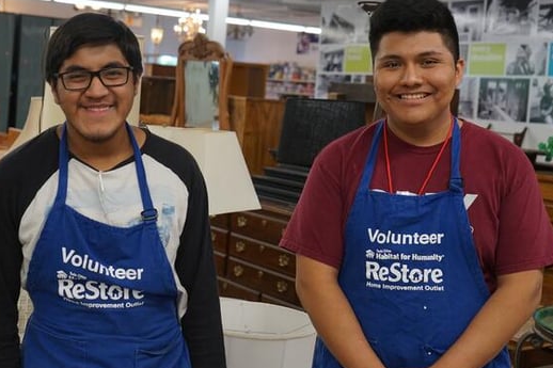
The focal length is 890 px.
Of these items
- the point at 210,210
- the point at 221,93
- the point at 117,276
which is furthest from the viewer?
the point at 221,93

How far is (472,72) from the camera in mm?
12679

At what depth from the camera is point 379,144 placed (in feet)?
6.21

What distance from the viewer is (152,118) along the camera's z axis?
7.94 meters

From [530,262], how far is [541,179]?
16.6 ft

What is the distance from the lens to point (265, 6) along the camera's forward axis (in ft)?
66.3

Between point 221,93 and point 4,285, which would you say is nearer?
point 4,285

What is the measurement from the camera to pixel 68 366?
5.67 ft

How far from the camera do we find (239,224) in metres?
5.45

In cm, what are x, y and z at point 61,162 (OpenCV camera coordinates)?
(-43, -4, 175)

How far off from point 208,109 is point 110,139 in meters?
5.03

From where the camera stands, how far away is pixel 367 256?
5.99 ft

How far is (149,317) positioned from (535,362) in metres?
3.17

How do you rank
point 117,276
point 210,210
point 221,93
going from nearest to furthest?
point 117,276, point 210,210, point 221,93

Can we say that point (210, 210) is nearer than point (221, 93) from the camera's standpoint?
Yes

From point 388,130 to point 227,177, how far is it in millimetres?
1180

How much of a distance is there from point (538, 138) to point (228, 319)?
9.51 meters

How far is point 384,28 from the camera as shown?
184 centimetres

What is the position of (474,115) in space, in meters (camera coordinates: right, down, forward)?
(2.80, -0.97, 12.62)

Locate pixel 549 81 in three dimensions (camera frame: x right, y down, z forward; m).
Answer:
(3.56, -1.34, 11.66)

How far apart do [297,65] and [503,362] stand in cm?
2207

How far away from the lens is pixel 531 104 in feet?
39.1
